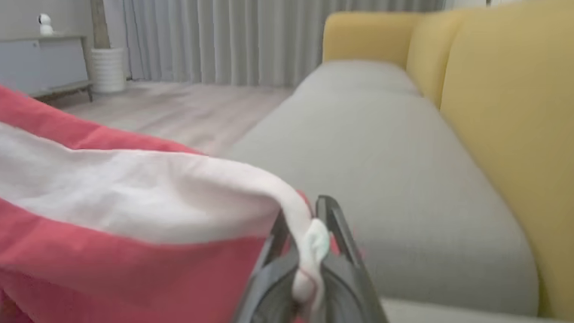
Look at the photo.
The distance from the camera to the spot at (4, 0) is 2.49 metres.
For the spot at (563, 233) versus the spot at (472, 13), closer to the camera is the spot at (563, 233).
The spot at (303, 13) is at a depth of 3.57 metres.
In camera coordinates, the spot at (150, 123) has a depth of 2.42 metres.
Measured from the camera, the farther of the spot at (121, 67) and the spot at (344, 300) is the spot at (121, 67).
